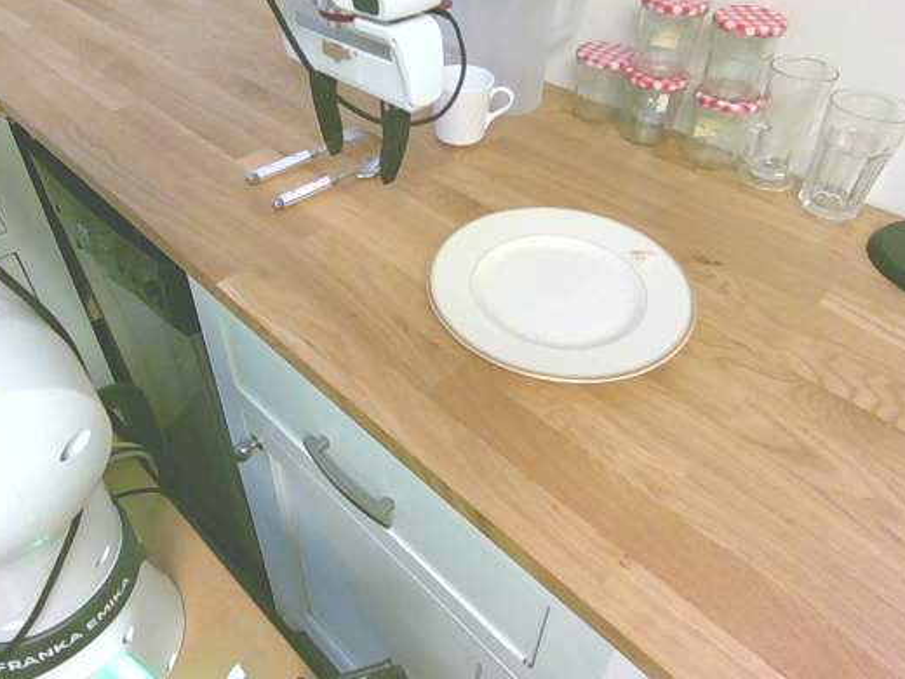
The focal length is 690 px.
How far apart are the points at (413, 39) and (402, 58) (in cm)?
1.7
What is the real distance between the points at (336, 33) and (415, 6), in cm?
10.5
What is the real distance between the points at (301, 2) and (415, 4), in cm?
14.5
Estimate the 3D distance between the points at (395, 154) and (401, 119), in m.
0.039
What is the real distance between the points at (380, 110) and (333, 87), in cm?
8.5
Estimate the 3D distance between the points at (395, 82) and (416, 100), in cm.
2.5
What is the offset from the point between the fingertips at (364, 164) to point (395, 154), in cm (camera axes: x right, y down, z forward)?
3.5, -0.3, -5.1
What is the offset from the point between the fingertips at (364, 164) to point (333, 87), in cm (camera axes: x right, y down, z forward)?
-3.0, -7.5, -2.2
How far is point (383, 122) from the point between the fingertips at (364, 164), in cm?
8.4
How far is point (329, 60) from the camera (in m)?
0.650
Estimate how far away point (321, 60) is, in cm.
66.0
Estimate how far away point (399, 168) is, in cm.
68.3
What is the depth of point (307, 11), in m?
0.648
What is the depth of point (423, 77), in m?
0.580
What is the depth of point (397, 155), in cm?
66.9
